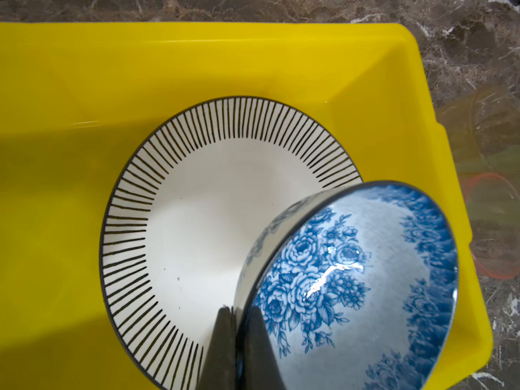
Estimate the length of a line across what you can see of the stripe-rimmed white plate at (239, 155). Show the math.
Real size ≈ 18.6 cm
Edges: (116, 332), (294, 108)
Apparent size = √((294 - 116)² + (332 - 108)²) = 286 px
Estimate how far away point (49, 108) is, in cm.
16.2
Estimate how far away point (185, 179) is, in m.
0.184
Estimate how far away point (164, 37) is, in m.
0.130
